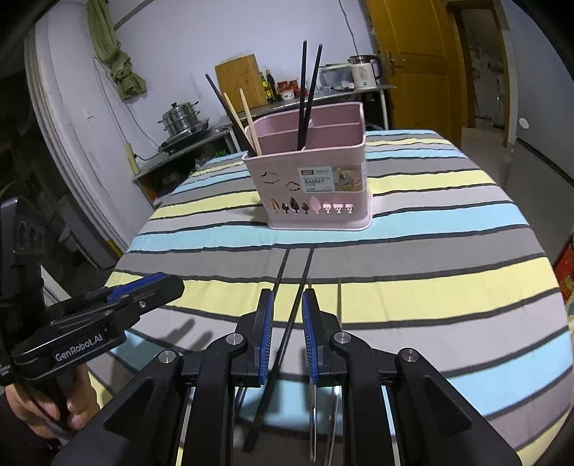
What's the camera depth reading for the pink basket at pixel column 311, row 179? -> From where the picture was taken, the pink basket at pixel column 311, row 179 is about 9.5 inches away.
Need depth of the spot at pixel column 153, row 115 from the camera. -> From the viewpoint of this photo, the spot at pixel column 153, row 115 is 52.0 inches away.
Which is farther out, the spot at pixel column 362, row 222 or the spot at pixel column 416, row 317? -> Between the spot at pixel column 416, row 317 and the spot at pixel column 362, row 222, the one that lies farther from the camera is the spot at pixel column 362, row 222.
What is the distance between the pink basket at pixel column 311, row 179 and the spot at pixel column 131, row 348, measured point to point? -> From the pink basket at pixel column 311, row 179 to the spot at pixel column 131, row 348 it is 12.6 inches.
Q: distance between the spot at pixel column 153, row 115 and the spot at pixel column 362, row 222? -> In the real scene, the spot at pixel column 153, row 115 and the spot at pixel column 362, row 222 are separated by 72.6 inches, point to point.
Taking depth into account, what's the distance between the spot at pixel column 416, row 317 and the spot at pixel column 246, row 304? -> The direct distance between the spot at pixel column 416, row 317 and the spot at pixel column 246, row 304 works out to 6.8 inches.
Need the farther of the spot at pixel column 131, row 348 and the spot at pixel column 359, row 316 from the camera. -> Between the spot at pixel column 131, row 348 and the spot at pixel column 359, row 316, the object deeper in the scene is the spot at pixel column 131, row 348.
Does the spot at pixel column 246, row 304 appear closer to the camera than the spot at pixel column 99, row 232 in this picture? True or false? -> True.
